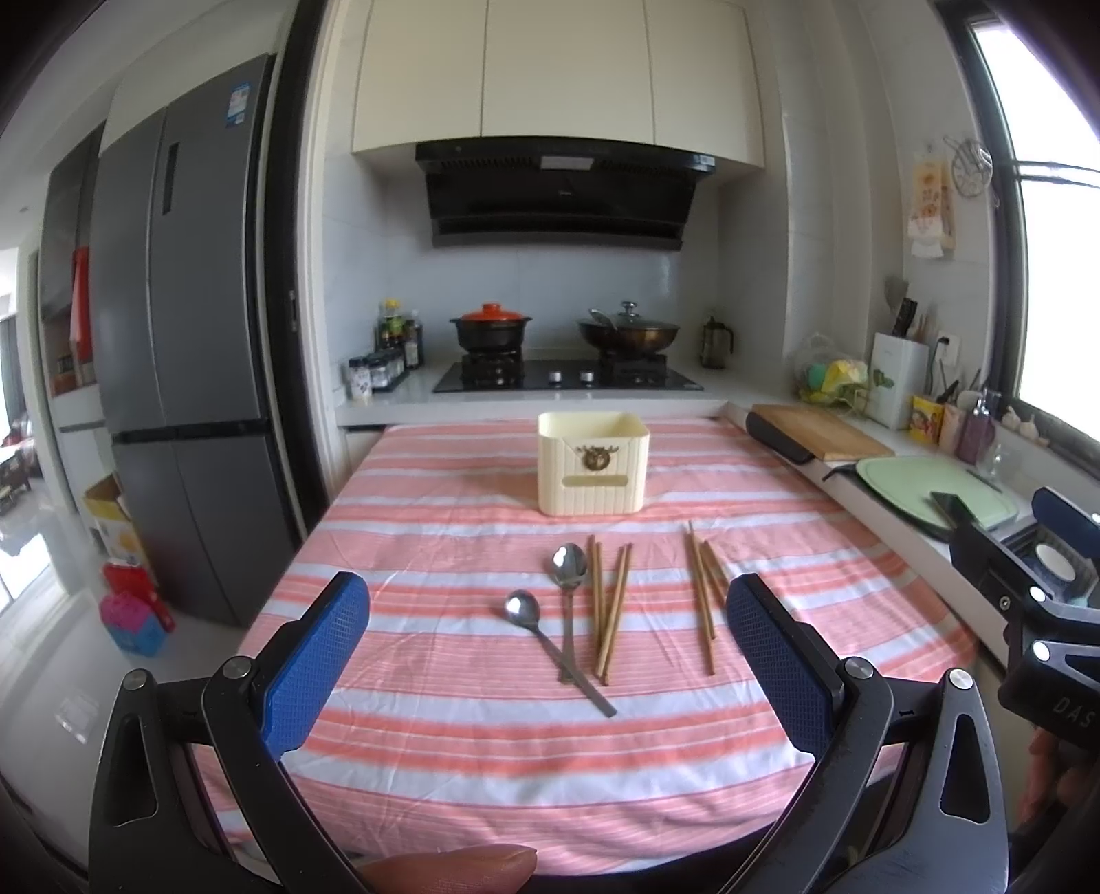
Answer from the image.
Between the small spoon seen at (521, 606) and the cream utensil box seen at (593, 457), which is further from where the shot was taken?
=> cream utensil box
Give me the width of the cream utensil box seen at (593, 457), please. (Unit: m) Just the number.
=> 0.160
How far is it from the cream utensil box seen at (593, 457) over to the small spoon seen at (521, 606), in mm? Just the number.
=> 252
